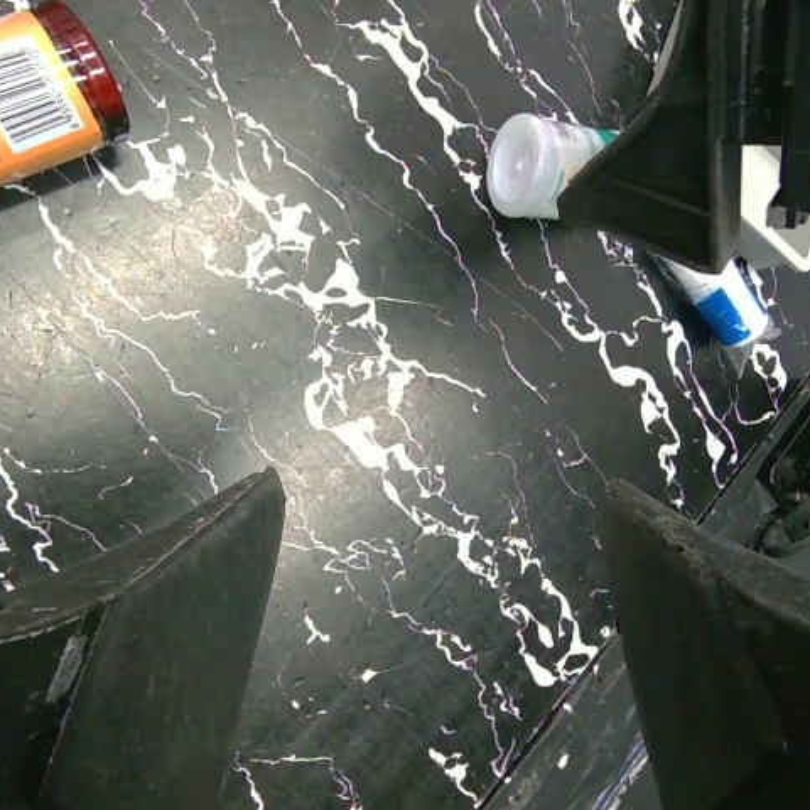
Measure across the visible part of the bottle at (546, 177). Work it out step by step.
True span: about 4.3 cm
Edges: (539, 216), (557, 122)
Apparent span = sqrt((557 - 539)^2 + (216 - 122)^2) = 96 px
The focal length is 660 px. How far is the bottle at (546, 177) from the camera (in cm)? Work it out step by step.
Distance = focal length * true span / apparent span = 660 * 4.3 / 96 = 29.6 cm
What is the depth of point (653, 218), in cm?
24.8
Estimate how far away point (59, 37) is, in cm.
20.0
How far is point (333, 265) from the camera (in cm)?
28.9
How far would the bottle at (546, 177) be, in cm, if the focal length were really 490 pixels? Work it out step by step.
Distance = focal length * true span / apparent span = 490 * 4.3 / 96 = 21.9 cm
